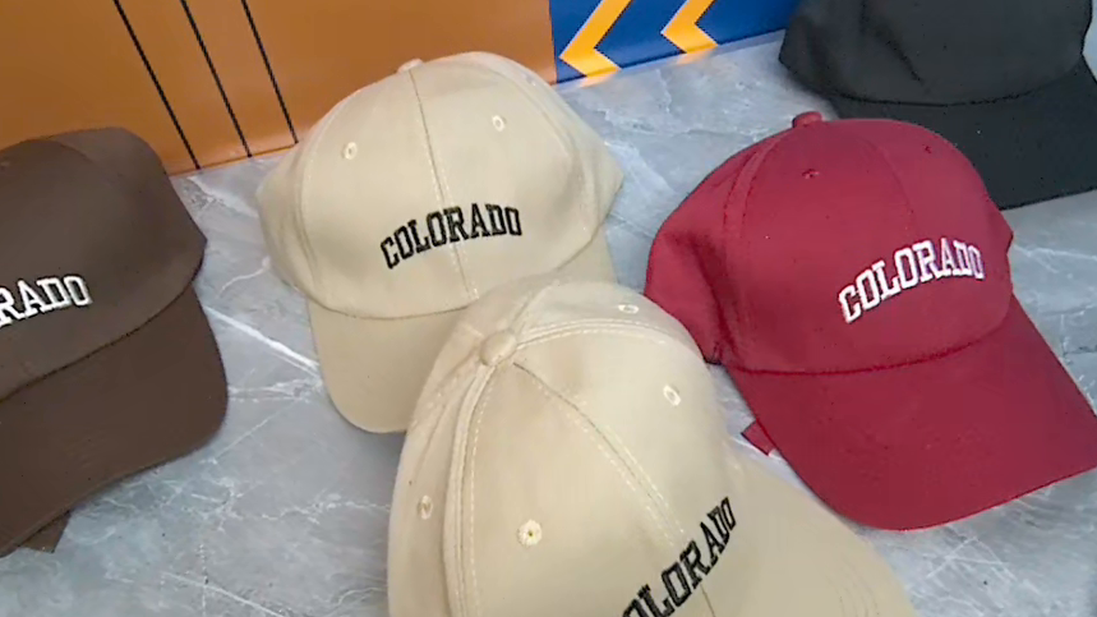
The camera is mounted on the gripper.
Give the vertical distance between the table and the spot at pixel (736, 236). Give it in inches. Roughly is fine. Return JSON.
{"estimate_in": 3}

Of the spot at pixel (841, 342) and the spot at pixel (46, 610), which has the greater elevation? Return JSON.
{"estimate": "spot at pixel (841, 342)"}

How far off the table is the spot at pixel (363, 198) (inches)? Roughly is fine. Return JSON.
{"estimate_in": 3}

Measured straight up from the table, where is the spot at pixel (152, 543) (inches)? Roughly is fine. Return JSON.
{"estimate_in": 0}

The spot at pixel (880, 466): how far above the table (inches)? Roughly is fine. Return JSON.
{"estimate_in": 1}

